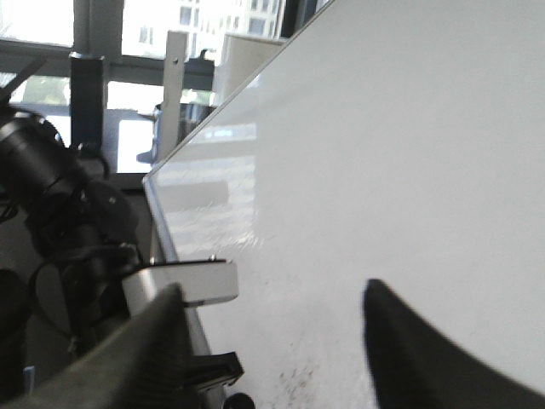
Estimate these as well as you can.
[request] What distance separates the spot at pixel <401, 121> from the camera? I need it in centimetres.
[reply] 50.0 centimetres.
[request] What distance separates the spot at pixel <506, 107> from the camera? I need it in centimetres.
[reply] 41.1 centimetres.
[request] What distance separates the spot at pixel <473, 198> from the camera? I need it in centimetres.
[reply] 37.2 centimetres.
[request] What distance separates the spot at pixel <499, 232> from the camera? I need it in centimetres.
[reply] 33.7 centimetres.
